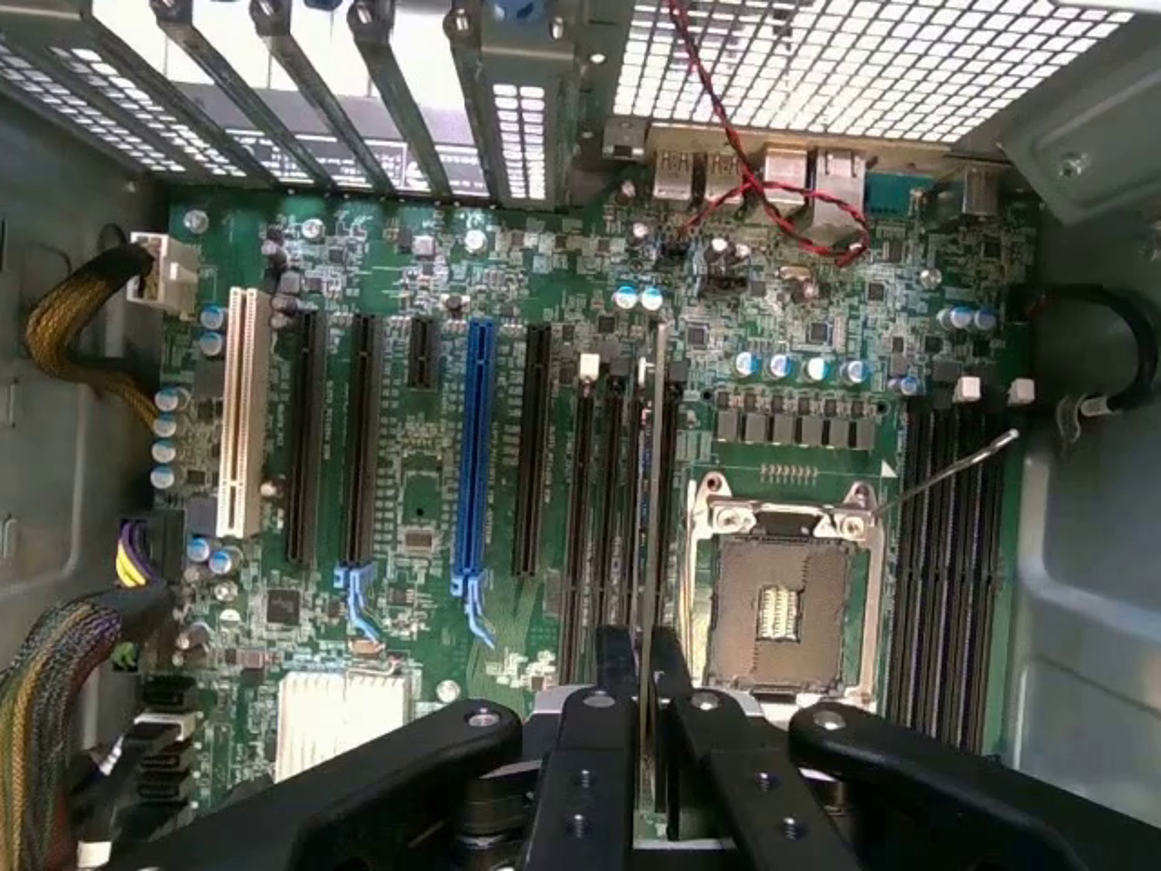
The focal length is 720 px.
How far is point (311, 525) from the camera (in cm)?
25.7
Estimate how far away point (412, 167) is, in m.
0.230
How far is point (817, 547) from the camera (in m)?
0.266
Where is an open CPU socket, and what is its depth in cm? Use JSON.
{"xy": [780, 590], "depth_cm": 26.6}
